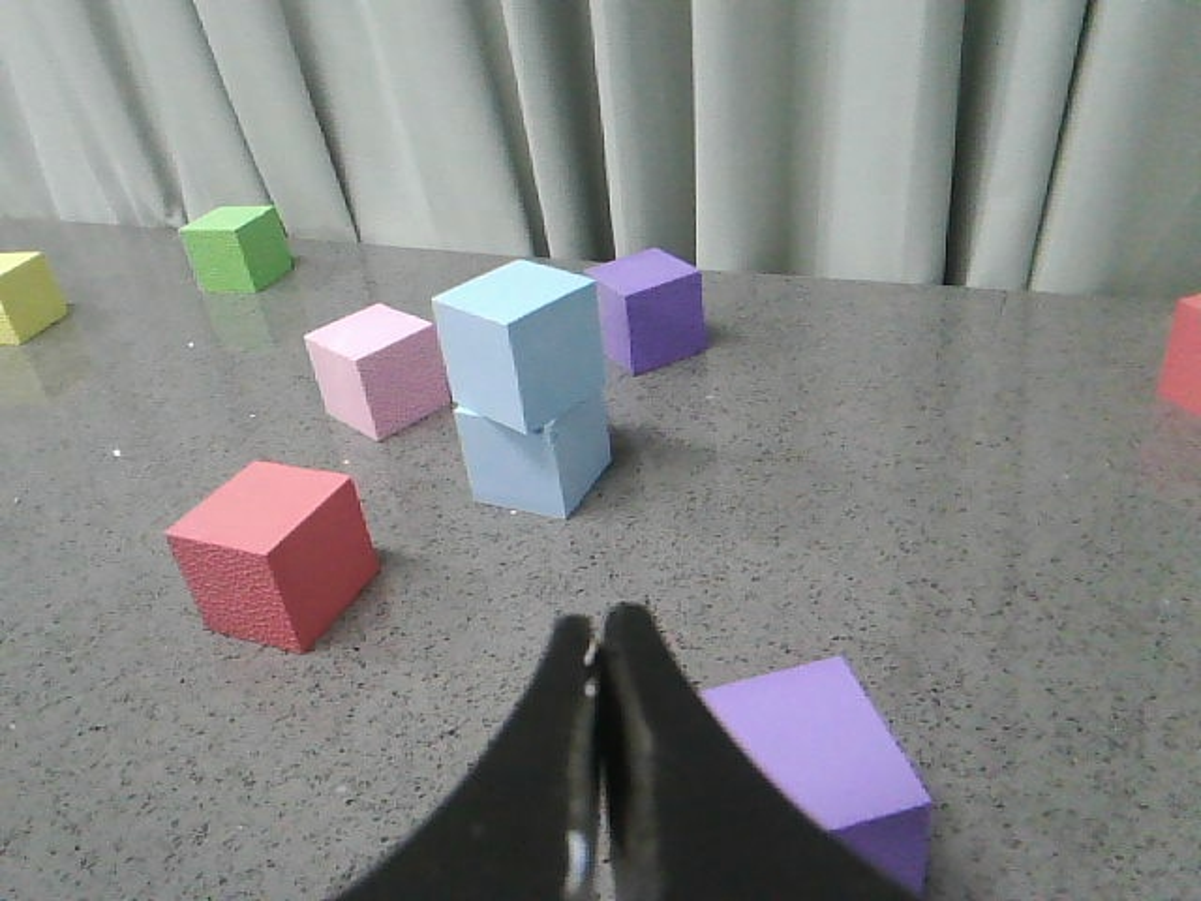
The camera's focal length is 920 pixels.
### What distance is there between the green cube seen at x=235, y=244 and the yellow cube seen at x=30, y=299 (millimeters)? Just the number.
180

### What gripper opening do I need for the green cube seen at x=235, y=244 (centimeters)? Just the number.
8.3

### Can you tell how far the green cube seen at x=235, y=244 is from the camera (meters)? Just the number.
0.813

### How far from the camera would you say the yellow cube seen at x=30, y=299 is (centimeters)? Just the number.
80.5

